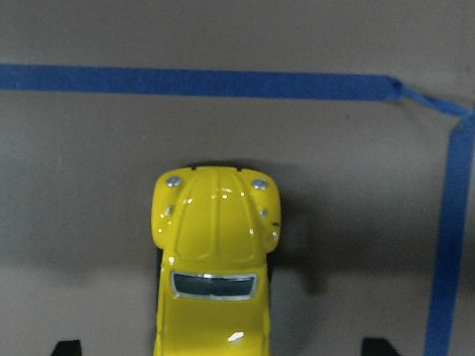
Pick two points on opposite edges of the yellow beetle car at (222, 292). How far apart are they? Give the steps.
Actual size ≈ 3.9 cm
Endpoints: (158, 292), (268, 292)
Size in the image = 268 − 158 = 110 px
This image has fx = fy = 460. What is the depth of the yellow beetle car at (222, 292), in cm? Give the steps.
Distance = focal length × actual size ÷ size in the image = 460 × 3.9 ÷ 110 = 16.3 cm
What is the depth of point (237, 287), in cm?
16.1
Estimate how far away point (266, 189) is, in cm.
17.0
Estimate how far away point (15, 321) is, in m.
0.202
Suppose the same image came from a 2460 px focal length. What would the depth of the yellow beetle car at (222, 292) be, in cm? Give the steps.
Distance = focal length × actual size ÷ size in the image = 2460 × 3.9 ÷ 110 = 87.2 cm
